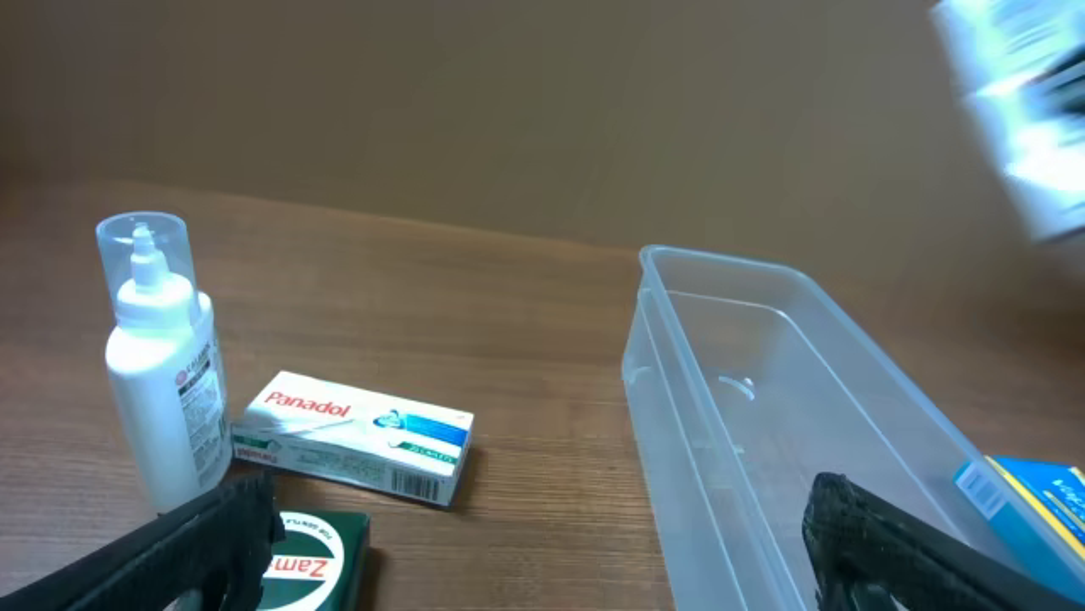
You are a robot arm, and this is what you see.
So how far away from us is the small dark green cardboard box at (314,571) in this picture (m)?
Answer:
0.223
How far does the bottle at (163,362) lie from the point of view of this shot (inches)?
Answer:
8.7
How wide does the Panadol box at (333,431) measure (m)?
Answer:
0.051
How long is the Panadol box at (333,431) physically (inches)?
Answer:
4.6
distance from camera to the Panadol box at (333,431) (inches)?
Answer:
11.3
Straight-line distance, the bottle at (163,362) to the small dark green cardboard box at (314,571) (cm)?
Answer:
10.5
